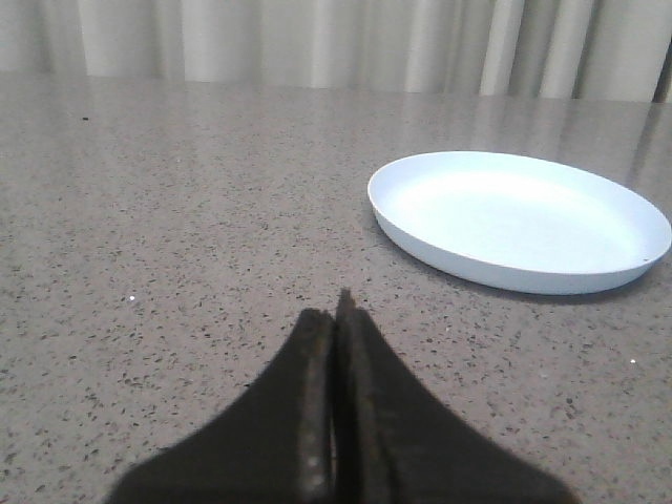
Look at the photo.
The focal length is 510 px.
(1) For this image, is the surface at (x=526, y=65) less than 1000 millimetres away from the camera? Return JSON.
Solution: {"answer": true}
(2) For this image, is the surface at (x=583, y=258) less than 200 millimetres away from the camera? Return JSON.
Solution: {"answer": false}
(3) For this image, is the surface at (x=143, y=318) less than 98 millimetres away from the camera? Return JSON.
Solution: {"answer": false}
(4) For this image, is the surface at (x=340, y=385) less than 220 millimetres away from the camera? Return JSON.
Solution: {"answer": true}
